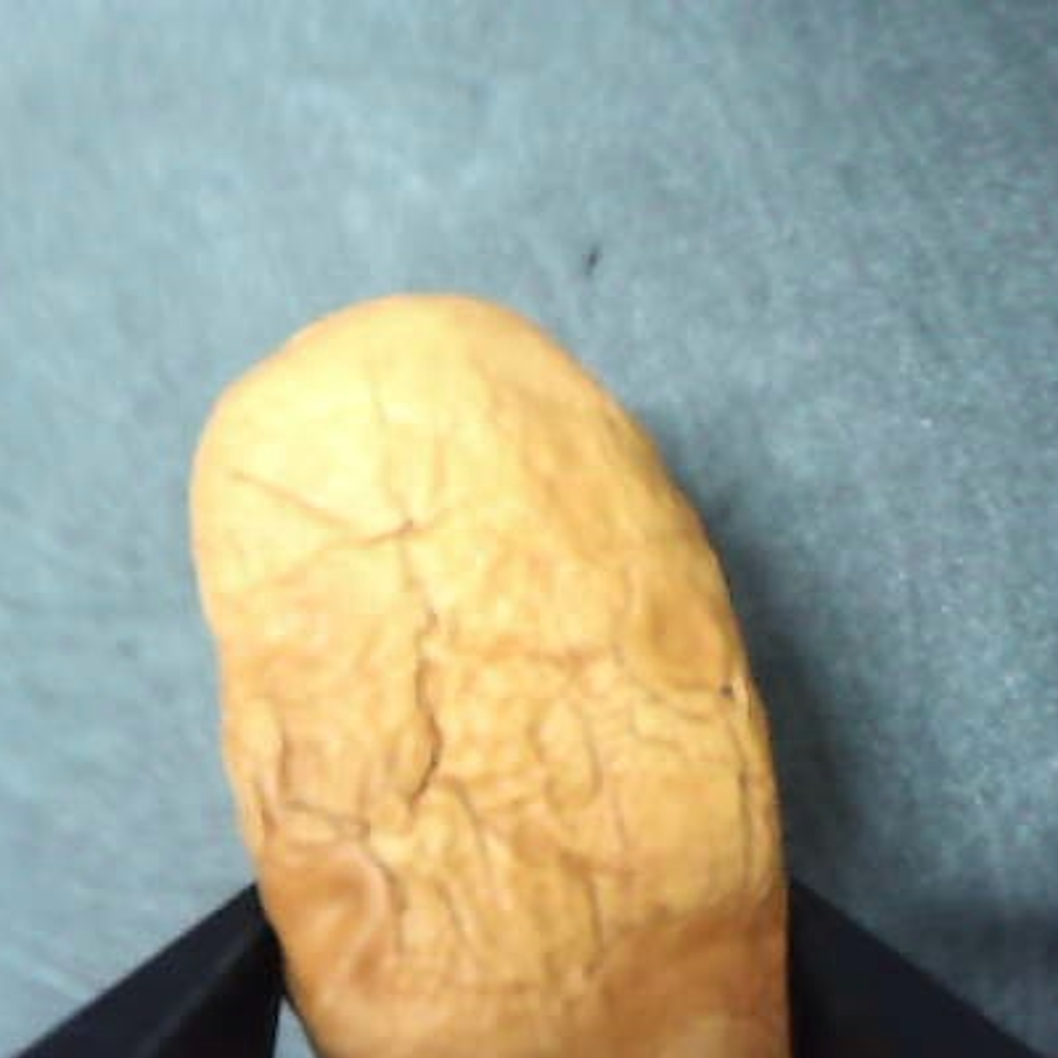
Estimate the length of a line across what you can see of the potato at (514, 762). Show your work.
Actual size ~ 4.7 cm
Opposite edges: (247, 841), (755, 691)
Size in pixels = sqrt((755 - 247)**2 + (841 - 691)**2) = 530 px
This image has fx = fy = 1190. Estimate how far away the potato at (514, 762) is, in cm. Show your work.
Distance = focal length * actual size / size in pixels = 1190 * 4.7 / 530 = 10.6 cm
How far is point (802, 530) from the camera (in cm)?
15.3
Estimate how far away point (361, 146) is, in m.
0.17
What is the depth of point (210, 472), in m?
0.12
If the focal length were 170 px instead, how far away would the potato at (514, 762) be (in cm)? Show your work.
Distance = focal length * actual size / size in pixels = 170 * 4.7 / 530 = 1.5 cm
